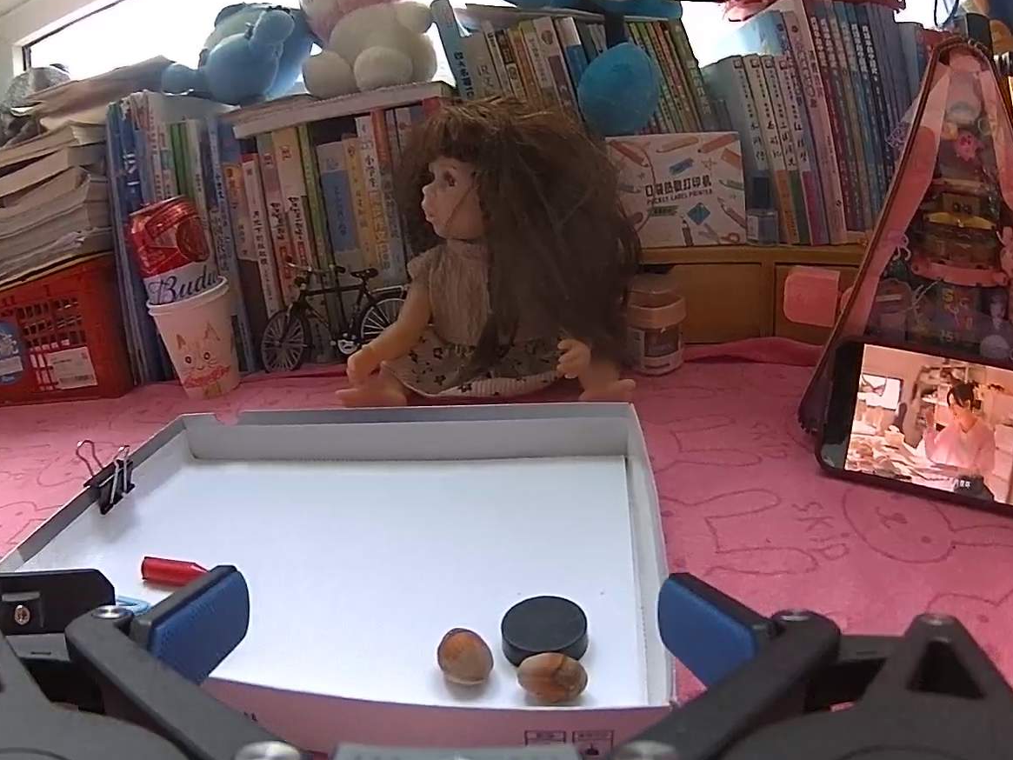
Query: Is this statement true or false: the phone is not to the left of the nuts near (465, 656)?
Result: True.
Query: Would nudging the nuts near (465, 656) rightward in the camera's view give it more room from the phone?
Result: No.
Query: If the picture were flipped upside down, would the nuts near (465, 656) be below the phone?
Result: No.
